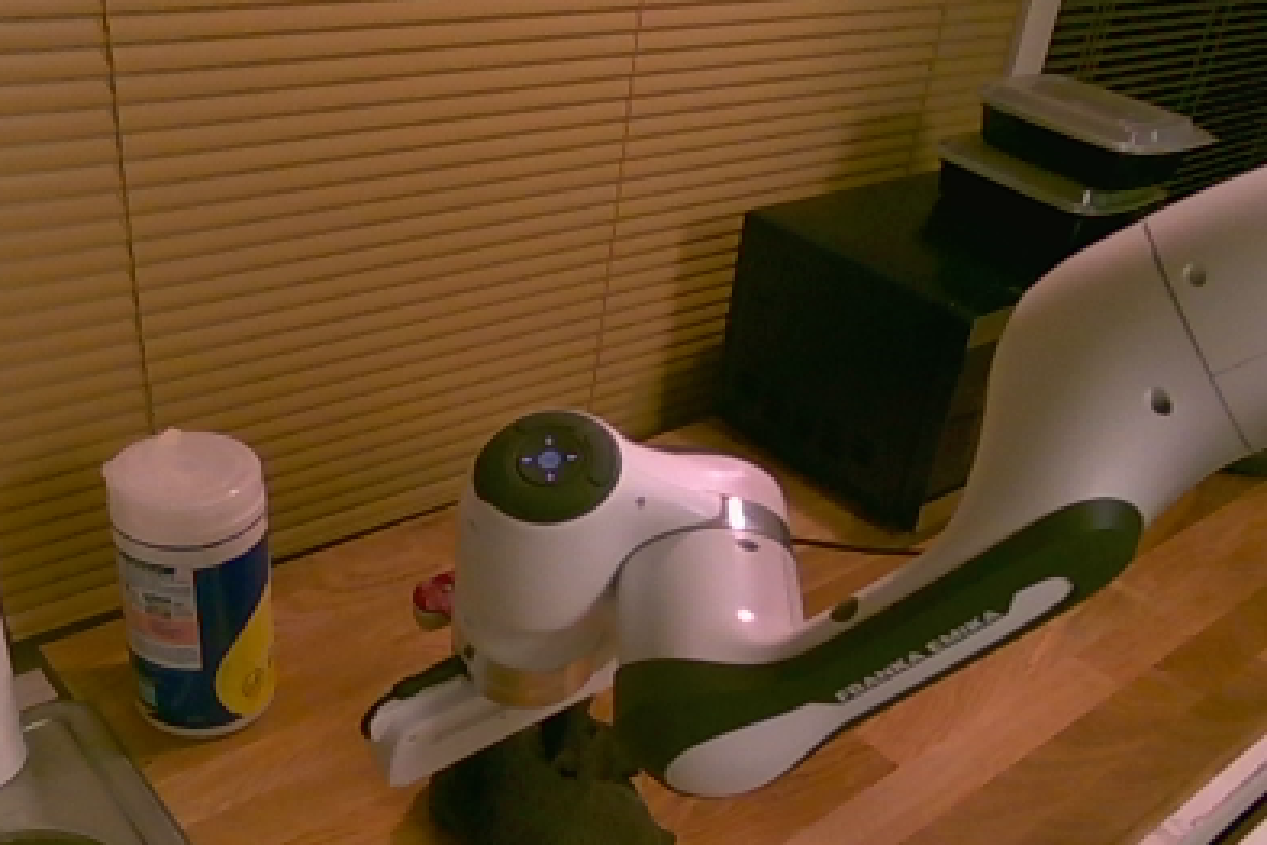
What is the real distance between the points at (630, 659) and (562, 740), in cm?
26.3
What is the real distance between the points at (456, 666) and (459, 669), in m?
0.003
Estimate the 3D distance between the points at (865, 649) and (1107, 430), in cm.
13.5
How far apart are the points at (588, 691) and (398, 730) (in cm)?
14.1
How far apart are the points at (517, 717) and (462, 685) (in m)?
0.062
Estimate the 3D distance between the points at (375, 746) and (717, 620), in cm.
25.1
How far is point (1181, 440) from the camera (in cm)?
52.7
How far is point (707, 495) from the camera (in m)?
0.648
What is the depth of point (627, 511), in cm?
62.1
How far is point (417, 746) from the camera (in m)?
0.750
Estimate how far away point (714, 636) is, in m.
0.609
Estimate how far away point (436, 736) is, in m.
0.760
